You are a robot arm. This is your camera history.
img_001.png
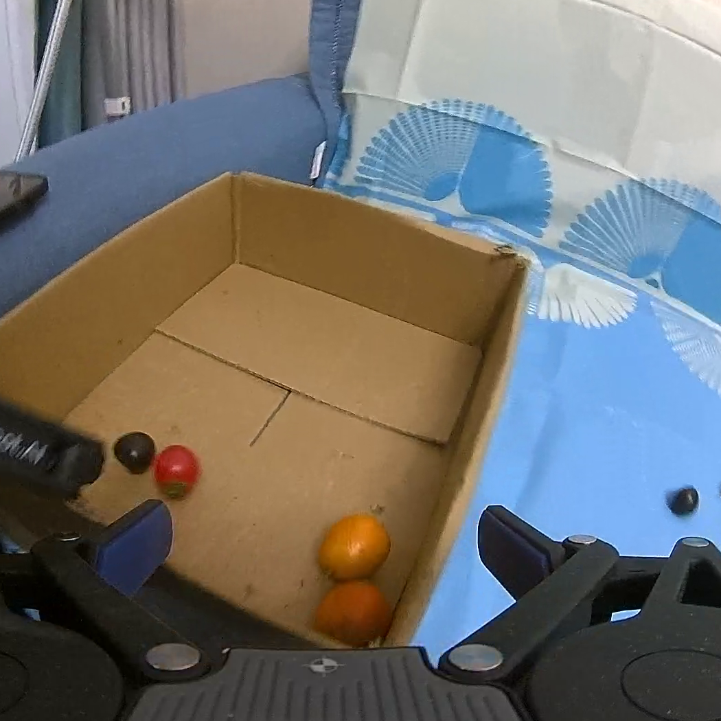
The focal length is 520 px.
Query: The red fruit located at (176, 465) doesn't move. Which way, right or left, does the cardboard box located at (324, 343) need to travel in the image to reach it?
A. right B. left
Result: B
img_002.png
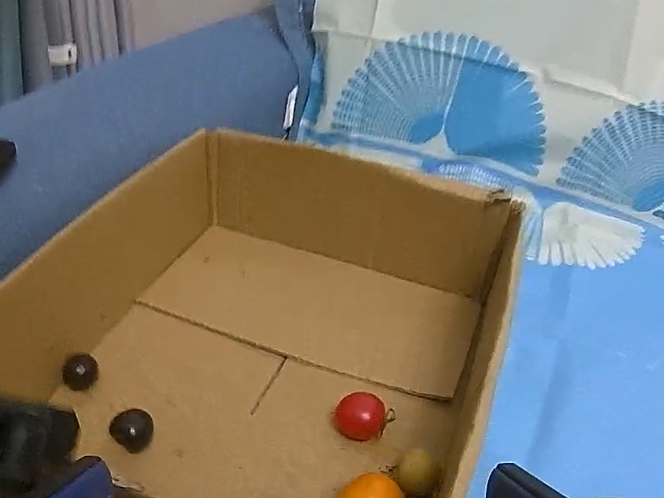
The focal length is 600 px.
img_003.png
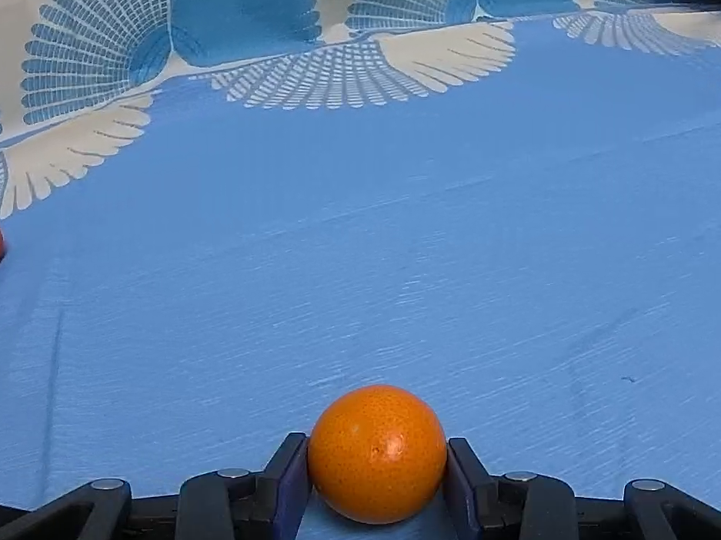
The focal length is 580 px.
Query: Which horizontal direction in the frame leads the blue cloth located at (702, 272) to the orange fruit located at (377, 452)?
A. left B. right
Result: A
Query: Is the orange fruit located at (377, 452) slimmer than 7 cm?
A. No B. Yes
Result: B
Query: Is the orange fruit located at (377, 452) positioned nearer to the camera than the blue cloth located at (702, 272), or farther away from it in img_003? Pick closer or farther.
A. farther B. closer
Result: B
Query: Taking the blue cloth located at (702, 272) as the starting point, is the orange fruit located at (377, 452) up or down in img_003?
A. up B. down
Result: B
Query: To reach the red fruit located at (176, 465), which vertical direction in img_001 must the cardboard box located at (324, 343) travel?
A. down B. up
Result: A
